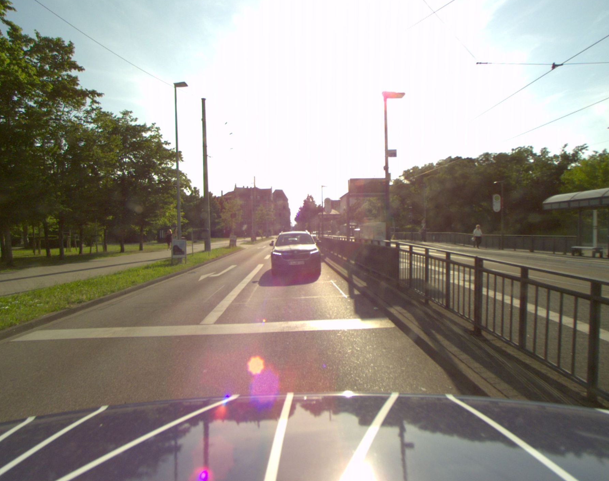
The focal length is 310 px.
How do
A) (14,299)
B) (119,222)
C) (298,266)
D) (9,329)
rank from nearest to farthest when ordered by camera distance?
1. (9,329)
2. (14,299)
3. (298,266)
4. (119,222)

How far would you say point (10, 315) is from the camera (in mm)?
5884

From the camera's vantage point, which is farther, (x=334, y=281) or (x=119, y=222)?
(x=119, y=222)

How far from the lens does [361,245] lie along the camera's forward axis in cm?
1037

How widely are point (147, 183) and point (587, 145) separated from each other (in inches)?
2129

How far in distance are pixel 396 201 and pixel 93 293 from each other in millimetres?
37034

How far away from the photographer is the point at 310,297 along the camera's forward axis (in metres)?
7.67

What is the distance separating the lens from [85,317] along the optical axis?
6.44m

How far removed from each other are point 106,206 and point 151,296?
16.8 meters

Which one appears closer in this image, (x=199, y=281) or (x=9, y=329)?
(x=9, y=329)

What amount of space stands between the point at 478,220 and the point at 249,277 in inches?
1718

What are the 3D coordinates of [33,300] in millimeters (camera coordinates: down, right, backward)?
(1409, -6387, -6981)

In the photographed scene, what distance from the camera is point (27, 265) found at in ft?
47.2

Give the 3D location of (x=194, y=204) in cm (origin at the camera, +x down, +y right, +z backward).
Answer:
(-926, -2857, -7863)

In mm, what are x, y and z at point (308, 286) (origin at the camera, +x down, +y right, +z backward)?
(1348, 88, -9093)

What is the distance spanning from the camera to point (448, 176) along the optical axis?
44.4 metres

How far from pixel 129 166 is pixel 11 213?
9.79 meters

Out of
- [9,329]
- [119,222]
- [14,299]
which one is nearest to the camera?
[9,329]

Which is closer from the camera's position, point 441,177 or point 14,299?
point 14,299

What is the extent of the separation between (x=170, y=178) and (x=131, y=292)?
1604 cm

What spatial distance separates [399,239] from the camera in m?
38.5

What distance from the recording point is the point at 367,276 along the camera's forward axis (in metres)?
9.13

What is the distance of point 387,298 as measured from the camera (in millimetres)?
6607
